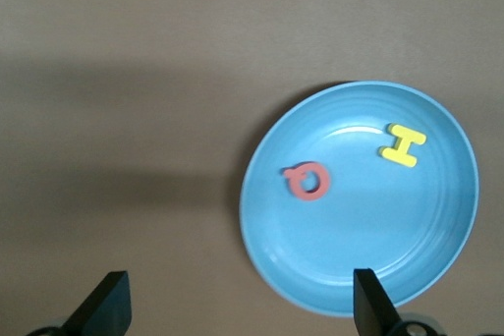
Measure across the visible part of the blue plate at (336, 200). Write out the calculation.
True size ≈ 19.5 cm
Edge pixels: (241, 222), (477, 171)
Size in pixels = sqrt((477 - 241)^2 + (222 - 171)^2) = 241 px
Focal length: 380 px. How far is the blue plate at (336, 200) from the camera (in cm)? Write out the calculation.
Distance from the camera = focal length * true size / size in pixels = 380 * 19.5 / 241 = 30.7 cm
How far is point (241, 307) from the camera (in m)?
0.331
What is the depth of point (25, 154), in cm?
28.8
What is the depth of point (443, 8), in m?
0.307
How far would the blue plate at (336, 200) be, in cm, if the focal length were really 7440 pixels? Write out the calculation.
Distance from the camera = focal length * true size / size in pixels = 7440 * 19.5 / 241 = 602.0 cm
